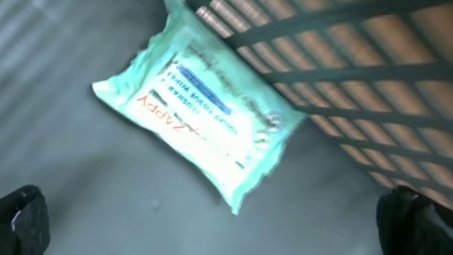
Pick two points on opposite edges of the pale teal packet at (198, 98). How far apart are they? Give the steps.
Physical span ≈ 11.6 cm
Opposite edges: (142, 50), (276, 165)
Span in the image = sqrt((276 - 142)^2 + (165 - 50)^2) = 177 px
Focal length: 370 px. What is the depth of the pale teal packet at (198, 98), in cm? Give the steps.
Distance from the camera = focal length * physical span / span in the image = 370 * 11.6 / 177 = 24.2 cm
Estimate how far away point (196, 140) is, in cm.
22.7
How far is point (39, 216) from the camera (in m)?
0.093
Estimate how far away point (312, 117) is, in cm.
25.8
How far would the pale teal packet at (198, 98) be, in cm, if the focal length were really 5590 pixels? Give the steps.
Distance from the camera = focal length * physical span / span in the image = 5590 * 11.6 / 177 = 366.4 cm
